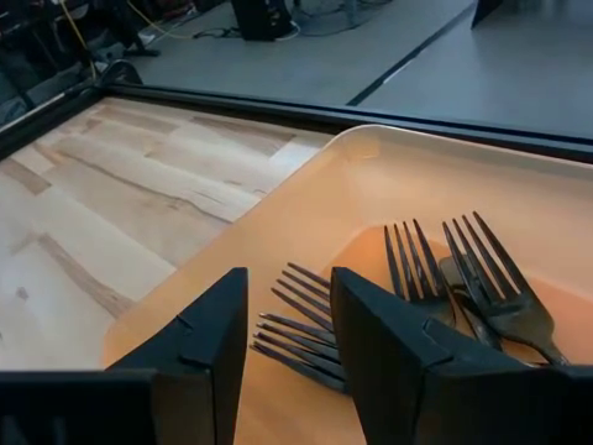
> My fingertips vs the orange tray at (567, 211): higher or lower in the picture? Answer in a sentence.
In the picture, the fingertips appear lower than the orange tray at (567, 211).
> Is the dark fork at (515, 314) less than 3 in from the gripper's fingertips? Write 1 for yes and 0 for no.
0
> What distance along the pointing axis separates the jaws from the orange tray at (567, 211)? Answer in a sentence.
Looking down the gripper's axis, the fingertips are behind the orange tray at (567, 211) by 0.069 m.
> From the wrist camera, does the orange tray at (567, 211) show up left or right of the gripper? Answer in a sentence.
Relative to the end effector, the orange tray at (567, 211) falls on the right.
